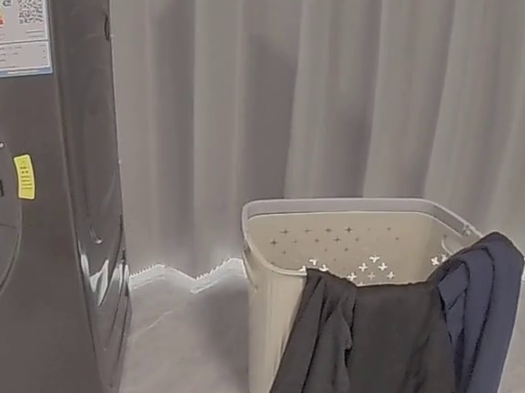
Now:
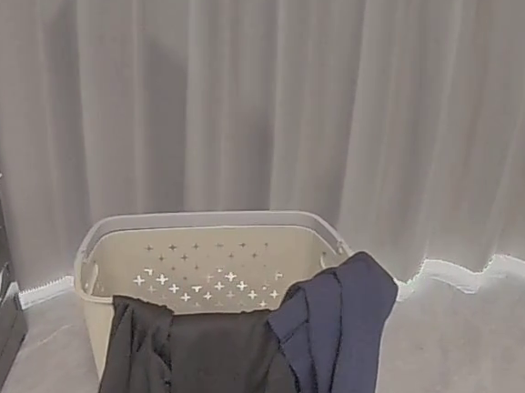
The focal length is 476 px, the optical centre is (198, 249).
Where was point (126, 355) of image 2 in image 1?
[316, 324]
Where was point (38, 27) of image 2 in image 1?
[147, 19]
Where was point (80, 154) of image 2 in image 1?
[187, 144]
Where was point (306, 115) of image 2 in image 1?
[397, 112]
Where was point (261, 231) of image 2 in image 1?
[388, 216]
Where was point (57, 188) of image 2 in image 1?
[155, 178]
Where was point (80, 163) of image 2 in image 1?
[186, 153]
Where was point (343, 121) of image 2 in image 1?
[428, 119]
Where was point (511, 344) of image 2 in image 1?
out of view
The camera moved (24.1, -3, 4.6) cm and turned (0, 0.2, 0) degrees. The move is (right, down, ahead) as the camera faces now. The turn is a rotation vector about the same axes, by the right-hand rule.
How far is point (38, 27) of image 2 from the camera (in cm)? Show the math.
Same point in image 1: (147, 19)
Lens distortion: too large to triangulate
Depth by eye ≈ 98.8 cm
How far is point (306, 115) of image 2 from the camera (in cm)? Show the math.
Same point in image 1: (397, 112)
Lens distortion: too large to triangulate
Depth by eye ≈ 105.4 cm
